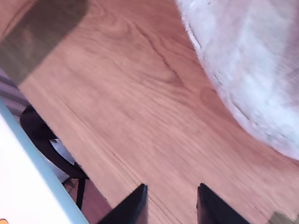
- If you stretched a string from point (149,70) straight to point (120,212), how long would it be? Give it in cm. Format: JSON
- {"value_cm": 17}
- Is distance camera to point (132,14) smaller than 10 centimeters? Format: JSON
- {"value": false}
- Estimate the distance from the camera to point (40,74). Give it in cm. Format: JSON
- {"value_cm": 37}
- How far does point (149,70) lie from the point of view of this shot? Give it in cm. Format: JSON
- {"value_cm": 26}
